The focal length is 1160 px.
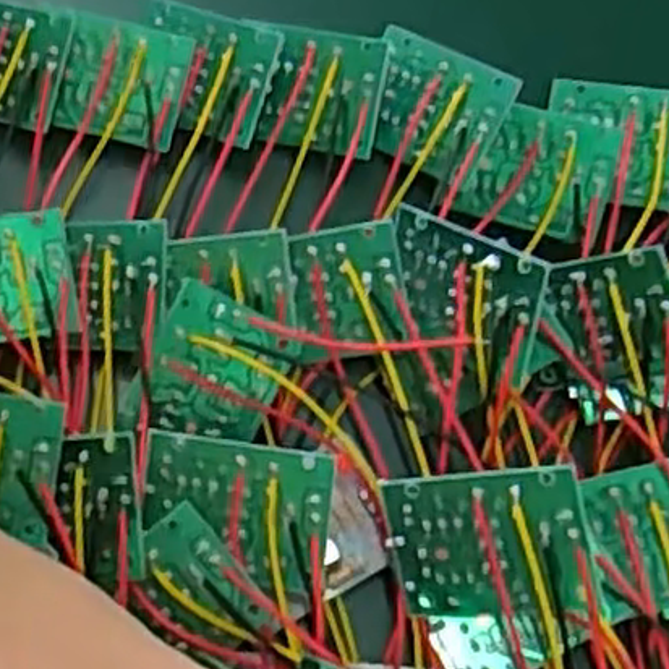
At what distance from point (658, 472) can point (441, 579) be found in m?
0.046

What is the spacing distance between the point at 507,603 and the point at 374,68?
0.365 feet

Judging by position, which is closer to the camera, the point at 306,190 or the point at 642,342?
the point at 642,342

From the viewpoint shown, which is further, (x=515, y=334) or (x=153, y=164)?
(x=153, y=164)

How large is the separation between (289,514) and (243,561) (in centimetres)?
1.2

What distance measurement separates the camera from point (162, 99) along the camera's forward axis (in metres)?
0.249

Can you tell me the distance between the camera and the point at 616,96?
259 millimetres

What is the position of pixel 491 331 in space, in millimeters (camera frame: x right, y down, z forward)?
(29, -1, 222)

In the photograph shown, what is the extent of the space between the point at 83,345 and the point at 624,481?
107 mm

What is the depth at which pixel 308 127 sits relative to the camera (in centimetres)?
25.4

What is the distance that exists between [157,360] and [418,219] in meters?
0.058

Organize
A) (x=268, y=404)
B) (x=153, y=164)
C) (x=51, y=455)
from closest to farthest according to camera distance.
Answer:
(x=51, y=455), (x=268, y=404), (x=153, y=164)

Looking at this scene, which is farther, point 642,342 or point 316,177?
point 316,177

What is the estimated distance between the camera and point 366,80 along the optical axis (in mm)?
247

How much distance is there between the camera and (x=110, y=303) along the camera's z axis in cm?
23.0

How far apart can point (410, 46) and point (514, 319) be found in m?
0.074

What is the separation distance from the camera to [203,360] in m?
0.226

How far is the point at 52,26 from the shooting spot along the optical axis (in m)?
0.242

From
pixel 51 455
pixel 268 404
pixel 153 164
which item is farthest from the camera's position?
pixel 153 164

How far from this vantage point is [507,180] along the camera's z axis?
10.07 inches

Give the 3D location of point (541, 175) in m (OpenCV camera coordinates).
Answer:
(0.044, -0.034, 0.253)

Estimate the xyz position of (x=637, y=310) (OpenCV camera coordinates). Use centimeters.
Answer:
(5.7, -0.5, 22.7)

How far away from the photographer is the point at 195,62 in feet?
0.813
